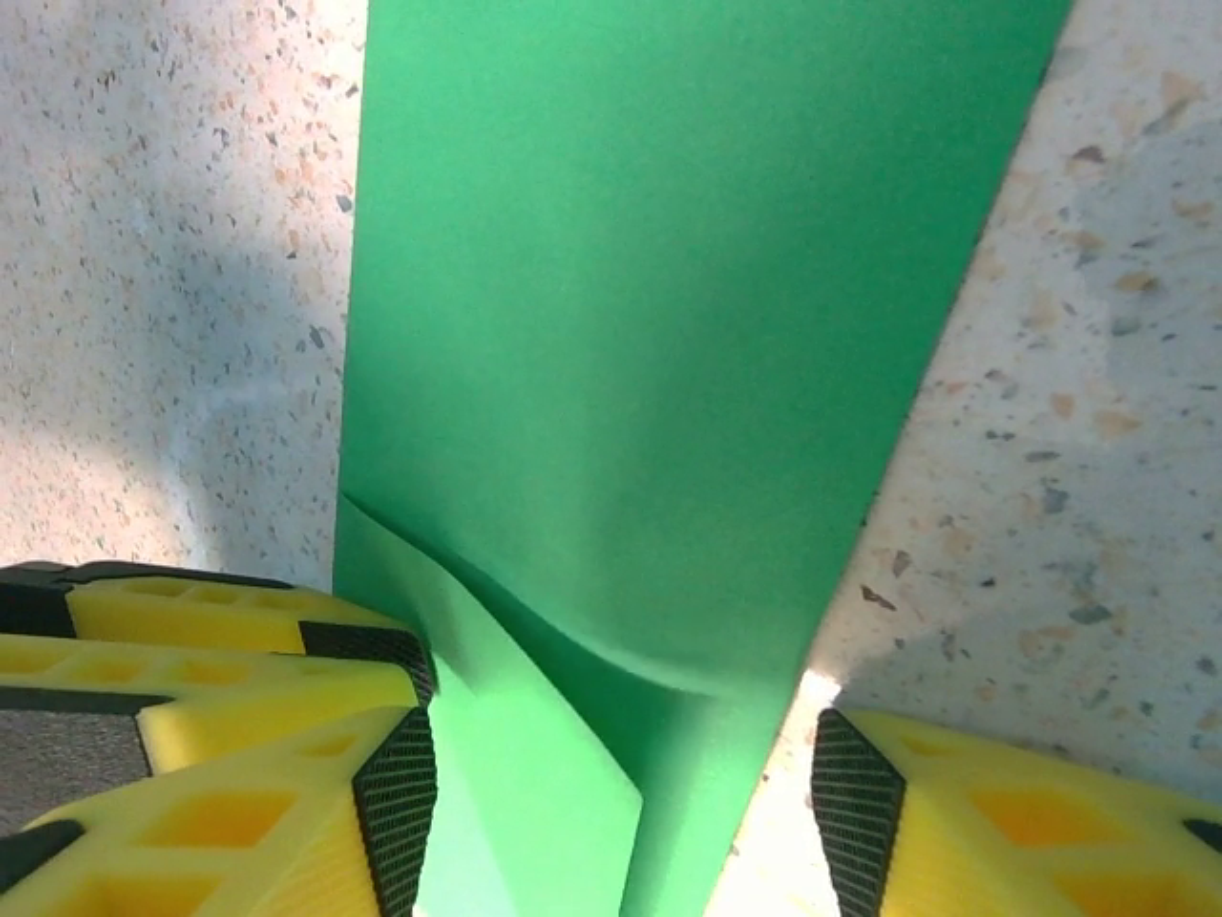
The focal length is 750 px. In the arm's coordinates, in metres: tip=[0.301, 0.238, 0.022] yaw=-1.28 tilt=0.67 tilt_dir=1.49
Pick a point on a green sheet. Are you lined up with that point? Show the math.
Green sheet: at (669, 234)
Going straight down, the gripper lands at: (689, 692)
Error right in the picture ≈ -0.002 m
Error up in the picture ≈ 0.062 m
Picture right, in the arm's axes = (cos(yaw), sin(yaw)) = (cos(-1.28), sin(-1.28)) = (0.287, -0.958)
Picture up, in the arm's axes = (-sin(yaw), cos(yaw)) = (0.958, 0.287)
Move = error right × picture right + error up × picture up = -0.002 × (0.287, -0.958) + 0.062 × (0.958, 0.287) = (0.059, 0.020) m
New position = tip + move = (0.301, 0.238) + (0.059, 0.020) = (0.360, 0.258) m
Distance to move = √(0.059² + 0.020²) = 0.062 m
Lined up (within 0.02 m)? 0.062 ≥ 0.02, so no
